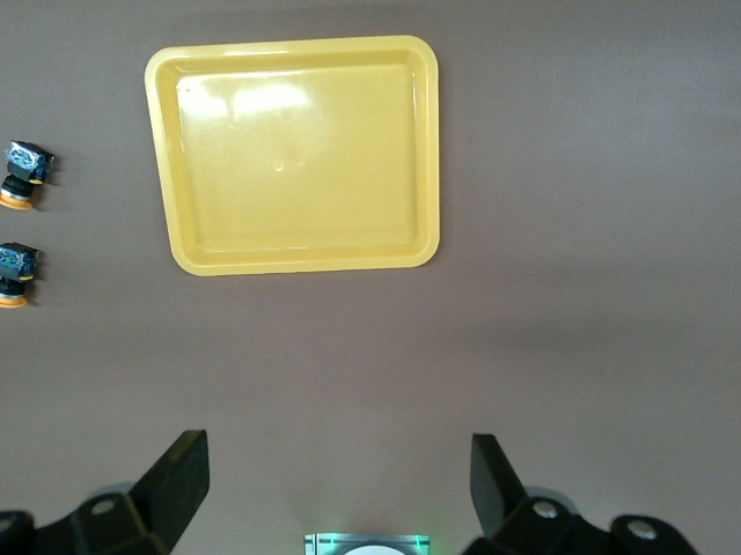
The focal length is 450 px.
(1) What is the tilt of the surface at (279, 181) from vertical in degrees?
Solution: 89
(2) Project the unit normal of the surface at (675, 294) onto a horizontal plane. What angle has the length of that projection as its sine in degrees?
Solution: 0
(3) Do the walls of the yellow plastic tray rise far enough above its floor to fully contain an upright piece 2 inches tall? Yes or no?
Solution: no
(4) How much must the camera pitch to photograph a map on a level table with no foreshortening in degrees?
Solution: 14
